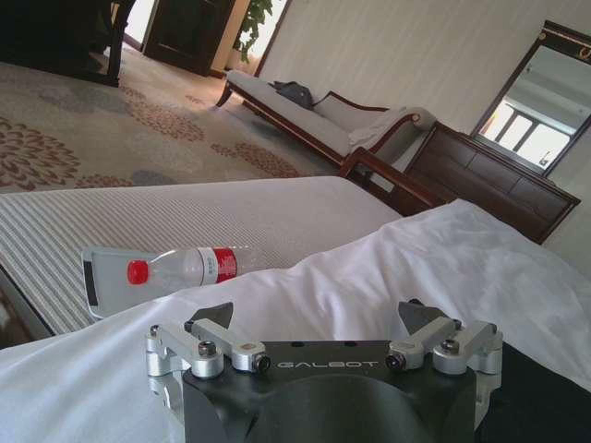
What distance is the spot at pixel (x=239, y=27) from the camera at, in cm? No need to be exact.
472

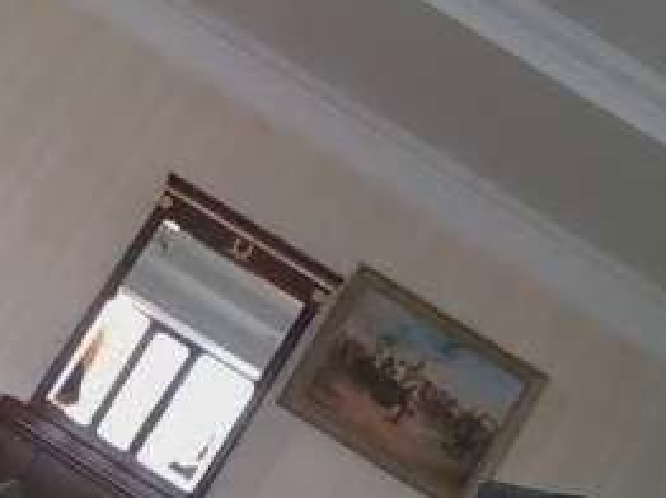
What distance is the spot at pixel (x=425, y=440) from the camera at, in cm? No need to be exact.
368

